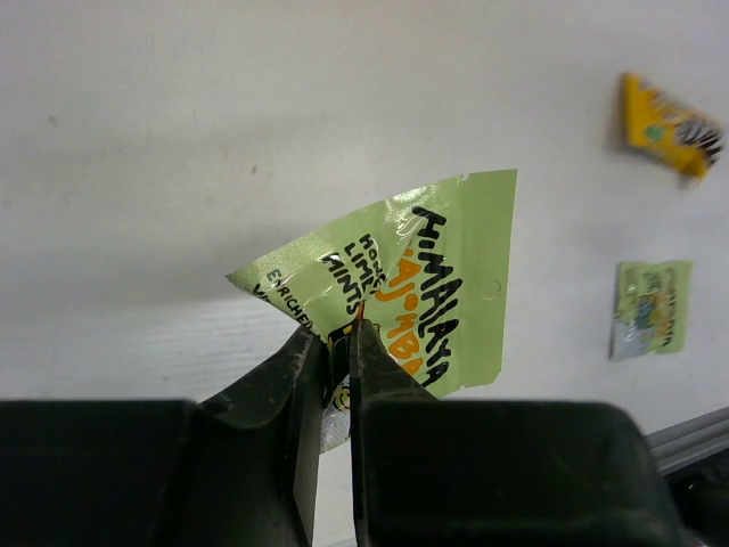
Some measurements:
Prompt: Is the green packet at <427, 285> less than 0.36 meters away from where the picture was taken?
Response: Yes

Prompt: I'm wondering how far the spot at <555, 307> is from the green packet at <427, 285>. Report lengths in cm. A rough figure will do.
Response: About 25 centimeters apart.

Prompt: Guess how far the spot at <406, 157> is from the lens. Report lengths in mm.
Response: Estimated at 287 millimeters.

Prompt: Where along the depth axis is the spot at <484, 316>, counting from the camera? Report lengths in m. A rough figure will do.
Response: Looks like 0.17 meters.

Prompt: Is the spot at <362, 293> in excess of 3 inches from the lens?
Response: Yes

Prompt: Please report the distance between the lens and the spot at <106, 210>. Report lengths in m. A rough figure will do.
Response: 0.22 meters from the camera.

